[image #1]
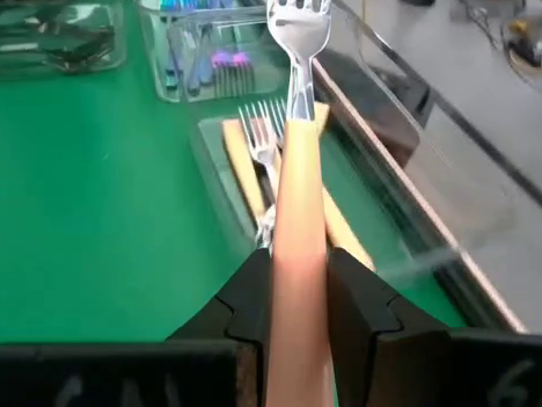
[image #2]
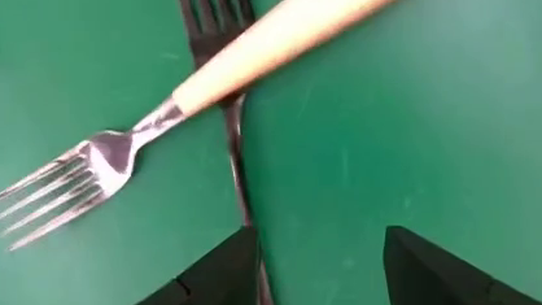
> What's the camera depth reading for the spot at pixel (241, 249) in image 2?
8.8cm
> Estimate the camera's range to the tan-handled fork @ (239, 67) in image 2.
14.4cm
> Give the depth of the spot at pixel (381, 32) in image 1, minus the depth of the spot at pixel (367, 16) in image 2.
219.2cm
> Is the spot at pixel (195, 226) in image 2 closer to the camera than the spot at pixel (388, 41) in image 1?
yes
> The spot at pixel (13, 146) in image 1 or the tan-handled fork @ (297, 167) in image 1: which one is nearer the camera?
the tan-handled fork @ (297, 167) in image 1
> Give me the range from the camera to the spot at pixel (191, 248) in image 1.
31.8cm
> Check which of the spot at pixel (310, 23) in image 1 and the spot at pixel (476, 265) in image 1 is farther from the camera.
the spot at pixel (476, 265) in image 1
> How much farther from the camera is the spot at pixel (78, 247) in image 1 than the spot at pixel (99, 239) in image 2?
12.0cm
